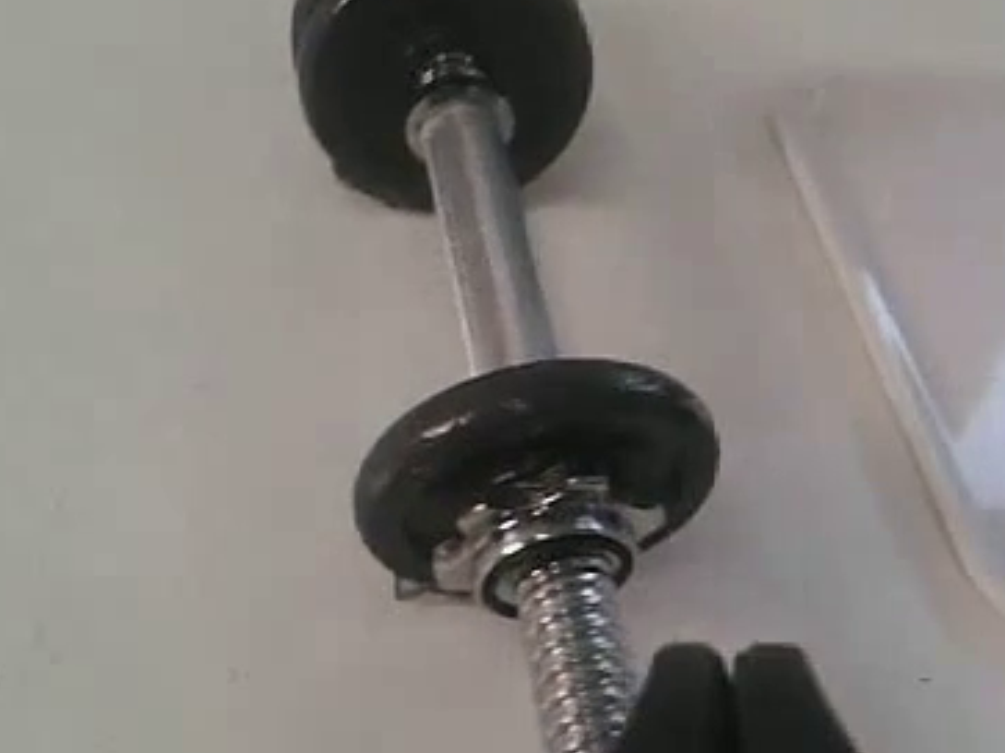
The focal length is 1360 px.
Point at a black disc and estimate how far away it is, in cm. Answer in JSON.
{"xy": [618, 422], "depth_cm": 32.8}
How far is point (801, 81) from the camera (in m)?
0.586
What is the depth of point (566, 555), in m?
0.331
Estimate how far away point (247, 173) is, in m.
0.467
